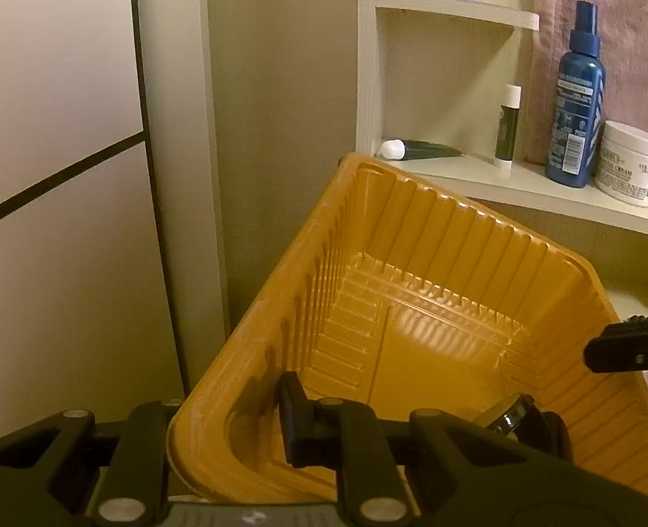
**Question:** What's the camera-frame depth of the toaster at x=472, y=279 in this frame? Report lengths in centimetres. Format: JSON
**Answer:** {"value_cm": null}

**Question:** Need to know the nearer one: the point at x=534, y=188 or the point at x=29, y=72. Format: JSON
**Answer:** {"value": "point at x=29, y=72"}

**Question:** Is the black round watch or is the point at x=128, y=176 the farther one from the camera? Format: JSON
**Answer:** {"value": "point at x=128, y=176"}

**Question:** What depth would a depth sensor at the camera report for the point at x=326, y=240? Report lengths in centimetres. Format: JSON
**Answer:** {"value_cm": 21.4}

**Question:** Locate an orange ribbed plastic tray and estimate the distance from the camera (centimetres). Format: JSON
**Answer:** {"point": [439, 278], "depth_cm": 33.8}

